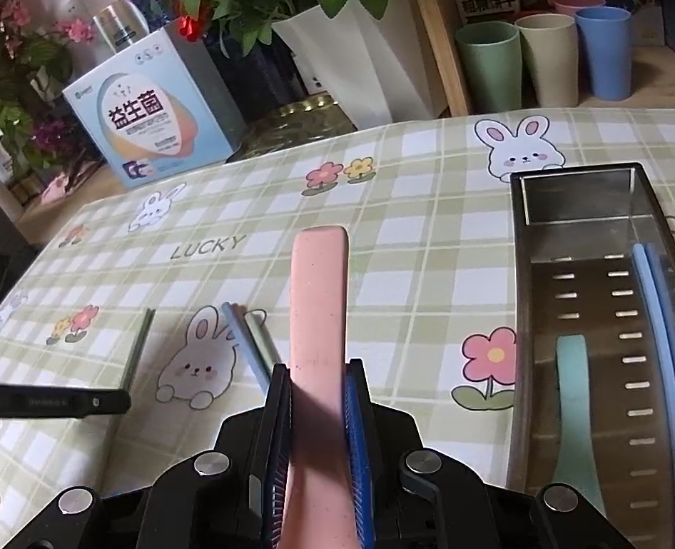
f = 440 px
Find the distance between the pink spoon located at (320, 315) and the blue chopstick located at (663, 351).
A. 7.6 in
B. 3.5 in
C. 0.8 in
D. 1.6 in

A.

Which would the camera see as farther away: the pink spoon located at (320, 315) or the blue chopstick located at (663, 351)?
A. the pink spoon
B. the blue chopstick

B.

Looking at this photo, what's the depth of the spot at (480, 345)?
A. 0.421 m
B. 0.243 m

B.

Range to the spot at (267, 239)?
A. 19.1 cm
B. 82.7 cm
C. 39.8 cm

C.

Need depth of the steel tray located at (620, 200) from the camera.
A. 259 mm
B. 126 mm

A.

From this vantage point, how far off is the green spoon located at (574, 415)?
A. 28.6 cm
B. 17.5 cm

B.

